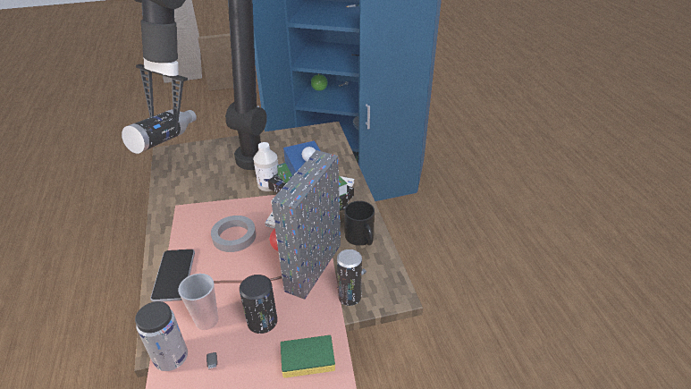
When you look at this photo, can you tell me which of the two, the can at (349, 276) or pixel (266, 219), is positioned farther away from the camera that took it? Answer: pixel (266, 219)
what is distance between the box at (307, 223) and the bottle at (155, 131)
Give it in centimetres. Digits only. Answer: 40.2
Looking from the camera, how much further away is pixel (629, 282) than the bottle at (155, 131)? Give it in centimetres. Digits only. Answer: 94.7
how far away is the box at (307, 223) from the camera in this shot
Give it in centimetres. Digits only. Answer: 103.0
